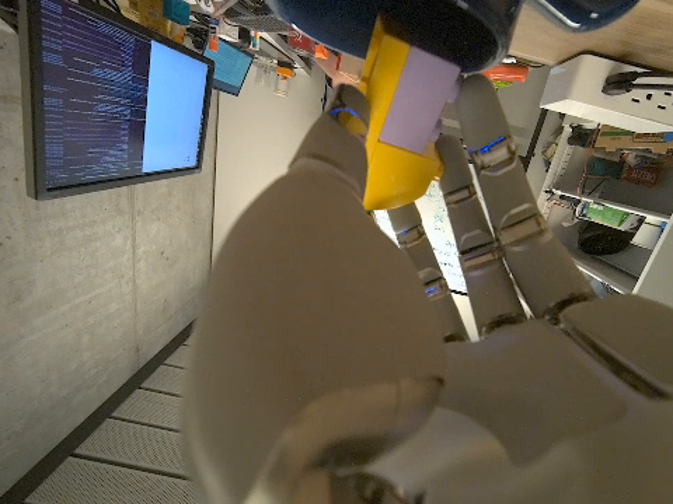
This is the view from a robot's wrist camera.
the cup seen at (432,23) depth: 0.11 meters
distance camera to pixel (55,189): 0.75 meters
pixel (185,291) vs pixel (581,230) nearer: Pixel (581,230)
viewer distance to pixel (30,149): 0.68 meters
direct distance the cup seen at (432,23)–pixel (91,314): 1.82 meters
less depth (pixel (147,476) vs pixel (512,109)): Pixel (147,476)
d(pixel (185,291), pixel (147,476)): 1.10 meters
